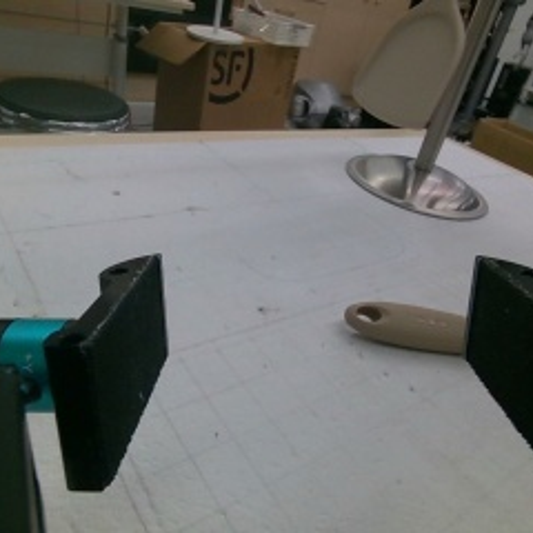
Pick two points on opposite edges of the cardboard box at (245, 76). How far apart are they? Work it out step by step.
Real size ≈ 54.1 cm
Opposite edges: (158, 76), (292, 76)
Size in pixels = 292 − 158 = 134 px
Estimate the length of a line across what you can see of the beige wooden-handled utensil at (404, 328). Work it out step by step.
Real size ≈ 2.2 cm
Opposite edges: (402, 345), (408, 305)
Size in pixels = √((408 − 402)² + (345 − 305)²) = 40 px
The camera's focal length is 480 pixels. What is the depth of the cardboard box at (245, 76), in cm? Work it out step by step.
Depth = focal length × real size / size in pixels = 480 × 54.1 / 134 = 193.8 cm
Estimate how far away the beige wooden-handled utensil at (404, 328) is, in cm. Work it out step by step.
Depth = focal length × real size / size in pixels = 480 × 2.2 / 40 = 26.4 cm
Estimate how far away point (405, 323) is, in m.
0.265
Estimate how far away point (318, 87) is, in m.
2.513
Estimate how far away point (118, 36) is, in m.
1.789
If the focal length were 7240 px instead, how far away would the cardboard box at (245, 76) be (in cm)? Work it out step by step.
Depth = focal length × real size / size in pixels = 7240 × 54.1 / 134 = 2923.0 cm
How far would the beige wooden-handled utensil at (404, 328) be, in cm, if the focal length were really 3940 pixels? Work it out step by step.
Depth = focal length × real size / size in pixels = 3940 × 2.2 / 40 = 216.7 cm
